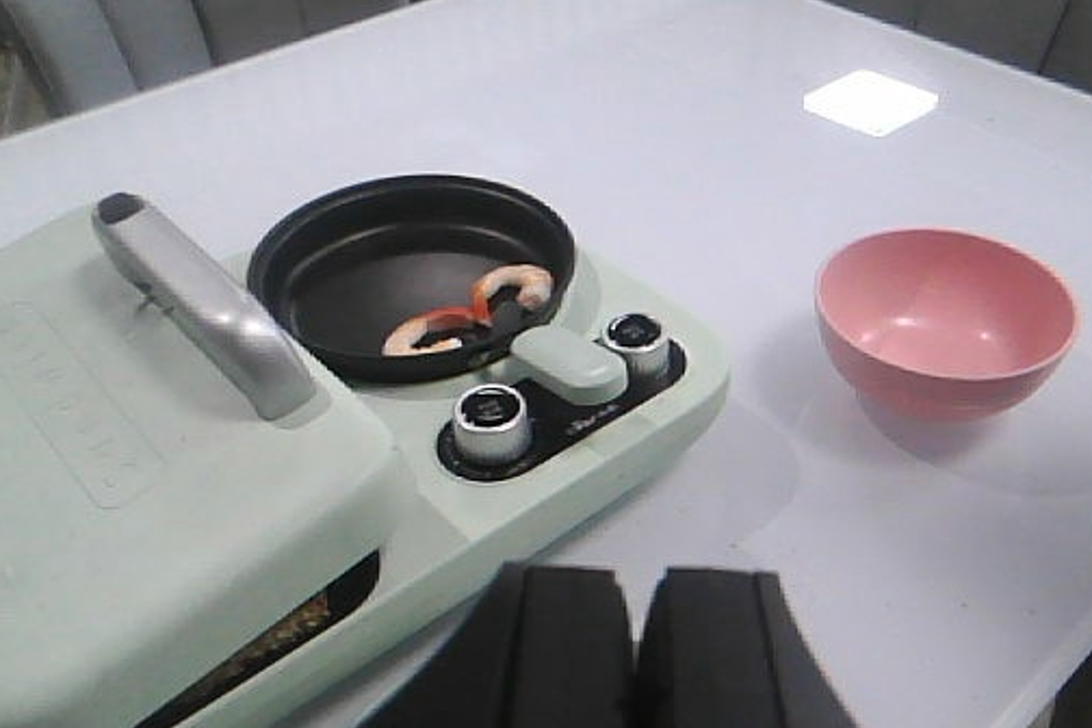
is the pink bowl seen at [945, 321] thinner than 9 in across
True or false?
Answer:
true
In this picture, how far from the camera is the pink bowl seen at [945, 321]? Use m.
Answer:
approximately 0.611 m
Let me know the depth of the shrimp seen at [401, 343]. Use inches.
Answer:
approximately 20.9 in
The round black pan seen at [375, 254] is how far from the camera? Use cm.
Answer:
approximately 59.9 cm
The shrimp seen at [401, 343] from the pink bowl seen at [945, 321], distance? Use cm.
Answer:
approximately 30.5 cm
